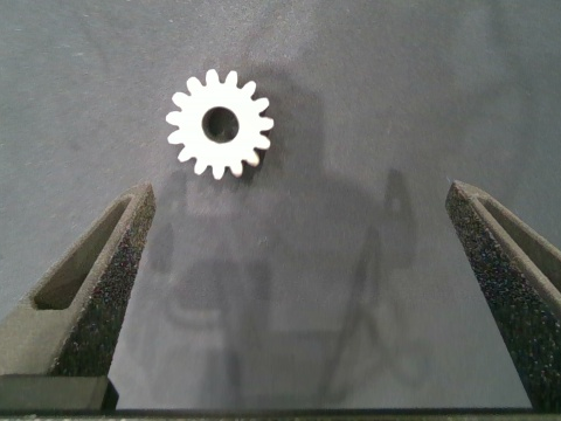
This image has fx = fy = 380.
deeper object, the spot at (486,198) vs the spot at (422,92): spot at (422,92)
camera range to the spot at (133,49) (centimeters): 16.3
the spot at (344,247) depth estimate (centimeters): 19.2
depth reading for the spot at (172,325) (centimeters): 19.7
